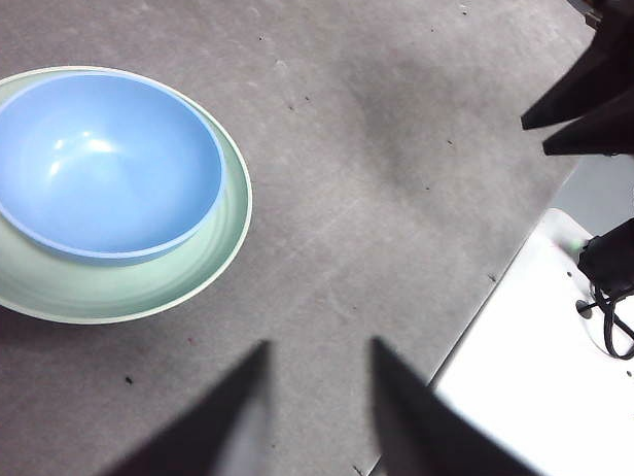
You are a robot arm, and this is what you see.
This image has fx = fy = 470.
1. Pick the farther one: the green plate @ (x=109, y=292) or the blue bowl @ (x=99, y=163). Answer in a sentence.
The blue bowl is further away.
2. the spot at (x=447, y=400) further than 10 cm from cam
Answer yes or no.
yes
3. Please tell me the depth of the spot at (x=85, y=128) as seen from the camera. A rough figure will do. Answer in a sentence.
I'd say 31 cm.
